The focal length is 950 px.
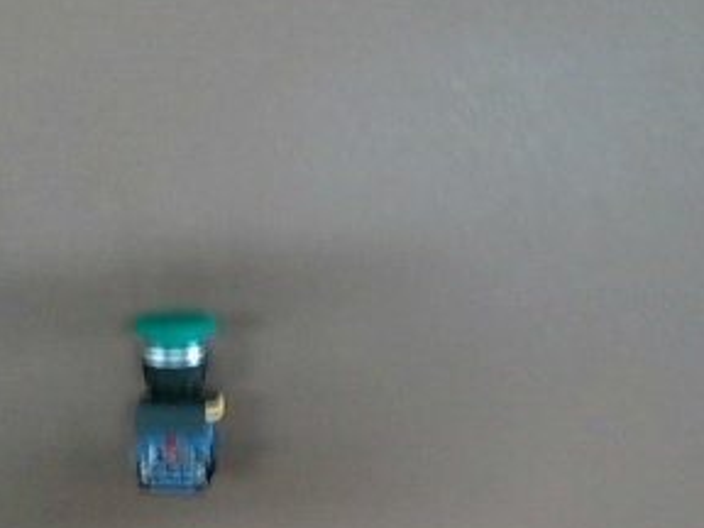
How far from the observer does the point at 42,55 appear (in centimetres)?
42.9

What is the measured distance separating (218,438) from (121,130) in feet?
0.488

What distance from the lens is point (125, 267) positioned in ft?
1.431

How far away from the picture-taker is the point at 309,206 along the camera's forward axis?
43.4 centimetres

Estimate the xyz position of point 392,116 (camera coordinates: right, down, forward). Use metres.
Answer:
(0.018, -0.066, 0.430)

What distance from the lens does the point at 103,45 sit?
0.428 meters

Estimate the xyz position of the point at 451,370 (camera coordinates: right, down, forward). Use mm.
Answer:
(46, 50, 439)

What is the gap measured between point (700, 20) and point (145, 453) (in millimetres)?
311

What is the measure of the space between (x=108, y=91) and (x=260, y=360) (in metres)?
0.140

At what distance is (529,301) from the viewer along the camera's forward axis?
0.436 meters

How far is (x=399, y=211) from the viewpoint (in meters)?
0.433

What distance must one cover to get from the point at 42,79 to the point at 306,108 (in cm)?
12.0

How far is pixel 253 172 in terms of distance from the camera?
433 mm

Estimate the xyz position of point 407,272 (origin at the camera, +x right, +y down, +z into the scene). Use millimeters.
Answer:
(25, 4, 436)

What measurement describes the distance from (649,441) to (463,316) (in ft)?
0.348

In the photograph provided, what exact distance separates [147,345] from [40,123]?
0.113 m

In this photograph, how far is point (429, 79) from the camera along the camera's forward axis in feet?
1.408

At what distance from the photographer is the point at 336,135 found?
0.431 metres
